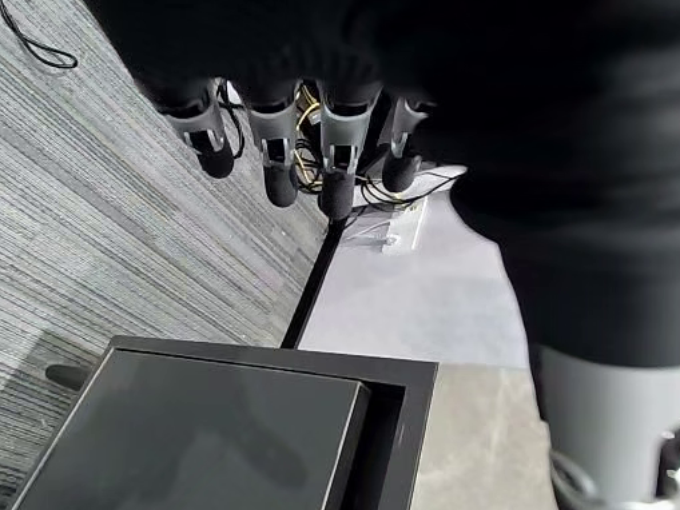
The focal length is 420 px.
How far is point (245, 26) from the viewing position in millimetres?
68

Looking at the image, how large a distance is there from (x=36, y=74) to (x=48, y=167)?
135 mm

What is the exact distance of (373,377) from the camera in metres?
0.274

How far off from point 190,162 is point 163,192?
8.4 cm

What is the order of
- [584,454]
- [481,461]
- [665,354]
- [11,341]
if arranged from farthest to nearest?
[11,341] > [481,461] > [584,454] > [665,354]

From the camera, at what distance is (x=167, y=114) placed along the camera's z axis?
12.7 cm

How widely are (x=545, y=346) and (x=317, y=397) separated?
23.0 centimetres

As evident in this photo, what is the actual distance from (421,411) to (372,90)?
0.193 metres

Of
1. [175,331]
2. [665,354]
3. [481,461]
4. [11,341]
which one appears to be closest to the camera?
[665,354]

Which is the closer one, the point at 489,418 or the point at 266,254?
the point at 489,418

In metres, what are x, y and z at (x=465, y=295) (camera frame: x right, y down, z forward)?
(0.232, 0.076, 0.784)

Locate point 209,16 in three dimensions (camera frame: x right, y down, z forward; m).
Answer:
(-0.021, -0.039, 0.067)

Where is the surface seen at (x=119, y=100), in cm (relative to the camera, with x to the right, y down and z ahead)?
(-37.0, -25.9, 68.9)

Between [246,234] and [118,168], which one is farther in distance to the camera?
[246,234]

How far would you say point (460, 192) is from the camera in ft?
0.233

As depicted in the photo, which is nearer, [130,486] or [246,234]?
[130,486]

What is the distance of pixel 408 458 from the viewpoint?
0.771 ft

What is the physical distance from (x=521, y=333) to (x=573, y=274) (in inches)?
27.45

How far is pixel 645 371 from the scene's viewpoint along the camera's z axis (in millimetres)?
69

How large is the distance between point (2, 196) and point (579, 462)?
71.9cm

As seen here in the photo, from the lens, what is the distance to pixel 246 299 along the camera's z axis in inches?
35.54

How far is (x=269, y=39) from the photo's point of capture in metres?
0.070

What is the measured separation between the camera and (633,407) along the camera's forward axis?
0.245ft
